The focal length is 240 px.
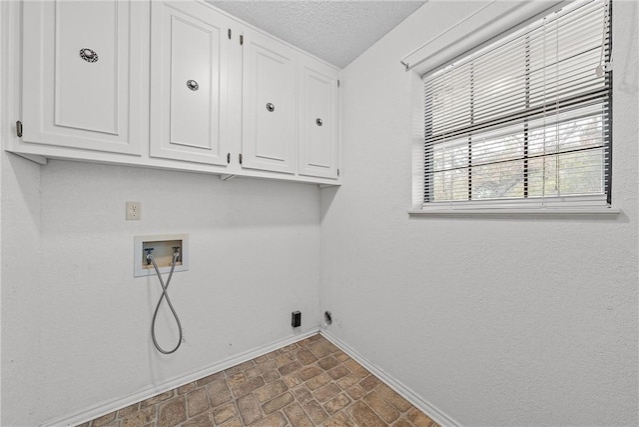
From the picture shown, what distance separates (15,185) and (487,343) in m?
2.34

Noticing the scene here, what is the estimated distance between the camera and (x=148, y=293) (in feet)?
5.04

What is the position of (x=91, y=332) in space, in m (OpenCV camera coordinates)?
(-1.32, 0.69, 1.38)

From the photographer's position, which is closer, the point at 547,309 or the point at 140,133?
the point at 547,309

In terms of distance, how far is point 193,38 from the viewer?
55.5 inches

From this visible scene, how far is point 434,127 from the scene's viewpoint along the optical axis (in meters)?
1.52

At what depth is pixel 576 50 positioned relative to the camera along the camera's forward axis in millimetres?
990

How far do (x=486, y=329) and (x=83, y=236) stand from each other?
2.24 meters

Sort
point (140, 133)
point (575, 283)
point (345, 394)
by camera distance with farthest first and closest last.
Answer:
1. point (345, 394)
2. point (140, 133)
3. point (575, 283)

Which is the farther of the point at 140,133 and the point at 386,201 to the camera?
the point at 386,201

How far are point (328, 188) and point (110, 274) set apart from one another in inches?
66.2

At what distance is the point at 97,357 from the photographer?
1.39 m

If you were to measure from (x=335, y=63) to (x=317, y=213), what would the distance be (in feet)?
4.37

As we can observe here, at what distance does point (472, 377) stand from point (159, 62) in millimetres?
2392

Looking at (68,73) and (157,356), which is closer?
(68,73)

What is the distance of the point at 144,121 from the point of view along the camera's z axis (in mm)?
1281

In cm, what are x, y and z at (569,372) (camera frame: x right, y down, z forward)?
(101, 64, 96)

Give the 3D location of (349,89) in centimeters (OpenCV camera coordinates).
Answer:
(26, -105, 202)

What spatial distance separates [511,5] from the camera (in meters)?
1.09

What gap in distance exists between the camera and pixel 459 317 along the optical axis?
1300mm

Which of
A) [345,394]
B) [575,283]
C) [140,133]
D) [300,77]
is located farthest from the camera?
[300,77]

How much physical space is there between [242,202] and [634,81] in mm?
2067

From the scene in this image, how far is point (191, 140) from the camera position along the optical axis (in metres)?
1.42
